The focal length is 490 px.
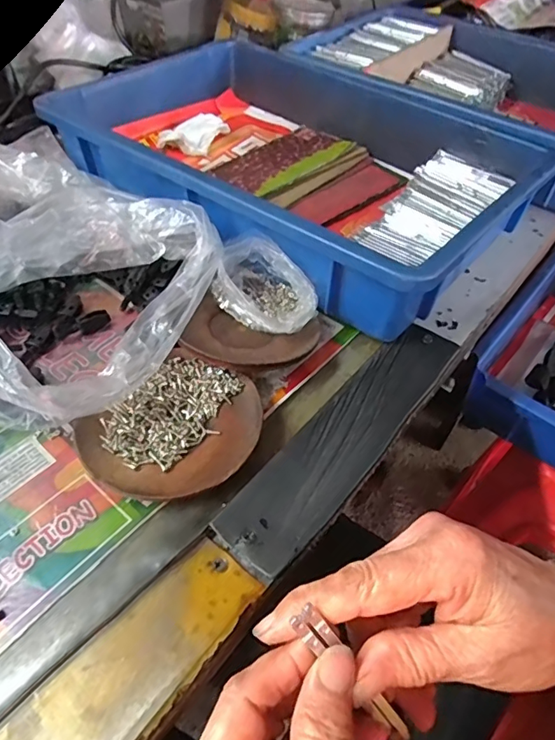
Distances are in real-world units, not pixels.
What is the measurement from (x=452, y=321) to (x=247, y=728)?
33.4 centimetres

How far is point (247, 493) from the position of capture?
289 mm

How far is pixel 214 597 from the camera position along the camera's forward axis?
0.259 m

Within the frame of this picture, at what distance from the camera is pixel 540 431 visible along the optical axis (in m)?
0.444

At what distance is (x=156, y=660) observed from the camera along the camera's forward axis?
237 millimetres

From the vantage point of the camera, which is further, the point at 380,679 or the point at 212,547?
the point at 212,547

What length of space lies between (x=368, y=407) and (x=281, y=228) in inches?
5.60

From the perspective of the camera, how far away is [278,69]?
601 millimetres

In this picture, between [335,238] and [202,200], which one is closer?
[335,238]

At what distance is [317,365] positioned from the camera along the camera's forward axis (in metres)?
0.369

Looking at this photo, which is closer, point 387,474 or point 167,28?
point 167,28

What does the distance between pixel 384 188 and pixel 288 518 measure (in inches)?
15.40

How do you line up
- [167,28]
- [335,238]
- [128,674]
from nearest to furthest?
[128,674]
[335,238]
[167,28]

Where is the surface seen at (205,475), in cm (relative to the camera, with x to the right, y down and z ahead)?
(-4.3, 6.3, 29.2)

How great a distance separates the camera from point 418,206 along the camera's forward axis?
487mm

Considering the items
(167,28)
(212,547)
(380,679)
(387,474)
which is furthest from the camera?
(387,474)

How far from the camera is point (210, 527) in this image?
0.276m

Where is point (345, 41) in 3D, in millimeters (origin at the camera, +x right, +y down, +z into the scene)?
(93, -445, 668)

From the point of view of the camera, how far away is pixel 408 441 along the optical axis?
1.105 m

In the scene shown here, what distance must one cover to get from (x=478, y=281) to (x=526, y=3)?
65.1 centimetres

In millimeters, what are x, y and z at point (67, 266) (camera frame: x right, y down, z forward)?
(-166, -81, 387)

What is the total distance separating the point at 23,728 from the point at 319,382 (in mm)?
254

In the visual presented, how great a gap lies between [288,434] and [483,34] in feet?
2.401
